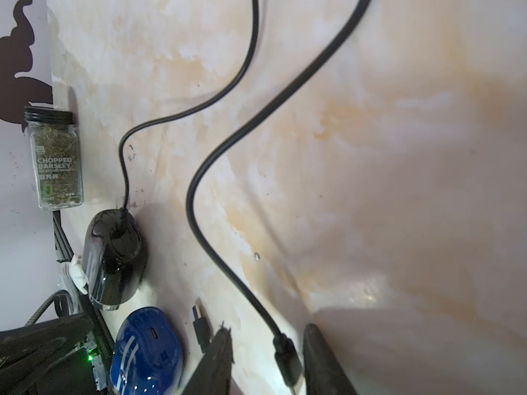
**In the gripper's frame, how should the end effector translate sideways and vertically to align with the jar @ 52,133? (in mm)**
241 mm left, 28 mm up.

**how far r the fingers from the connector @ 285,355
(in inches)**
0.4 in.

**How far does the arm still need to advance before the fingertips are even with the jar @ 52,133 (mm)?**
213 mm.

